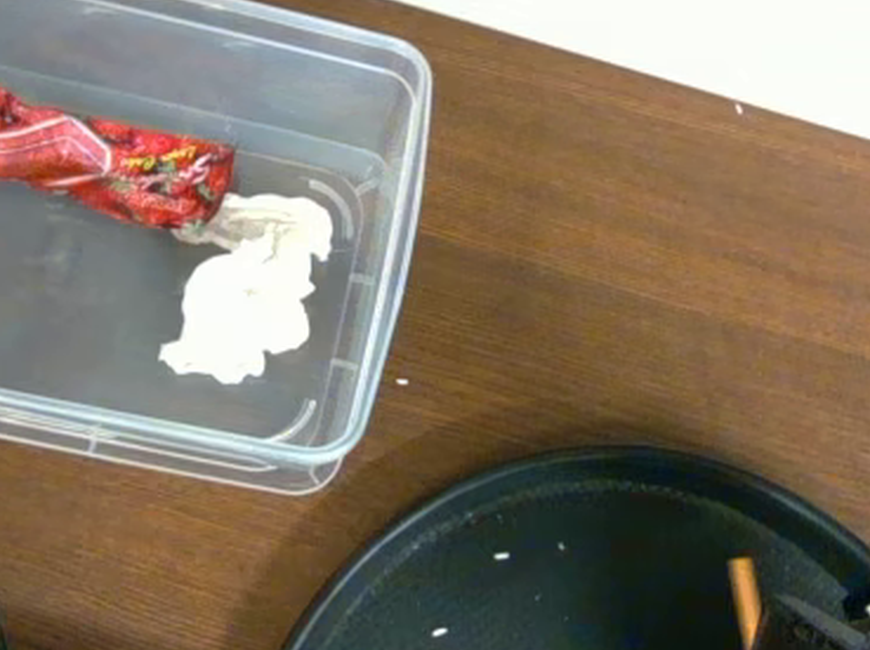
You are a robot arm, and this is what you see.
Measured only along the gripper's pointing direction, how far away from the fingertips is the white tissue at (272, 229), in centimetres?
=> 29.3
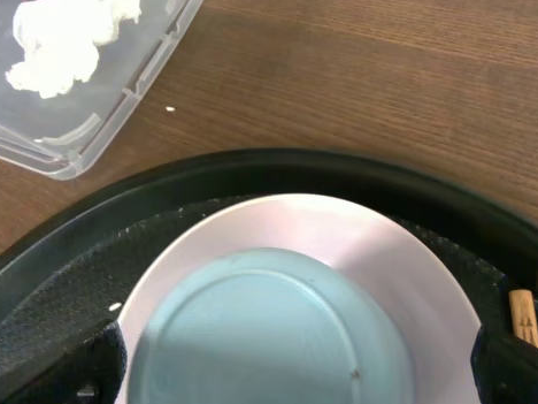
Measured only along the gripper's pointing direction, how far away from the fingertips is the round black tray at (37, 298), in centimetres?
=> 8.4
